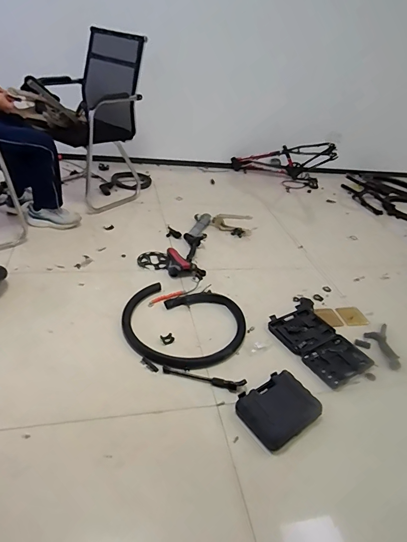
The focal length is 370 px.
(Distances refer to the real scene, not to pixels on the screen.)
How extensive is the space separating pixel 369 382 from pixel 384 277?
83.3 centimetres

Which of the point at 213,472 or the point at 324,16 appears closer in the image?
the point at 213,472

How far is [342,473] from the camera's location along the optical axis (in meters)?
1.042

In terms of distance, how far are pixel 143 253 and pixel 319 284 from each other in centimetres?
91.3

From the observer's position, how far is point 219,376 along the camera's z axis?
1293 mm

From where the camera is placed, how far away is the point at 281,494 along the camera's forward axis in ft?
3.301

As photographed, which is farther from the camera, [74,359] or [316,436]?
[74,359]

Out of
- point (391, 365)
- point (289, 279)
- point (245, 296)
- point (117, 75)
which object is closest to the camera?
point (391, 365)

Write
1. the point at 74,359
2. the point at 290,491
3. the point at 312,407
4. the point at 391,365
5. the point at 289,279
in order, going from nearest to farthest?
the point at 290,491 < the point at 312,407 < the point at 74,359 < the point at 391,365 < the point at 289,279

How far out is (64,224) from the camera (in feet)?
6.634

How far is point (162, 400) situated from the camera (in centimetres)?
120.6

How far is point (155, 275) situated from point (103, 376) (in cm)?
62.8

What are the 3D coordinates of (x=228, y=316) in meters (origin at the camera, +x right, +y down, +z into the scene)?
(0.107, 0.194, 1.552)

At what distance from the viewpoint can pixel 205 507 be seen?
3.509 ft

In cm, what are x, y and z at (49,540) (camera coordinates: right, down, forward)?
(-36.9, 64.6, 87.8)

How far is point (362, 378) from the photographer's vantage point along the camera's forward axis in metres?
1.372

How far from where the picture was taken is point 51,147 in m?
1.803

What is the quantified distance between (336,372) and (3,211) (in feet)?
6.260

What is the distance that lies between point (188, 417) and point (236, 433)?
160 mm

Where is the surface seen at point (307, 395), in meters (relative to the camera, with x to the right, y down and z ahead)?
(0.335, 0.401, 1.178)

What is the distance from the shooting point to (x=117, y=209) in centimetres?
231.6

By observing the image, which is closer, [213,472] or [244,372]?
[213,472]

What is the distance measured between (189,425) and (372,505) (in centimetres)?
55.8
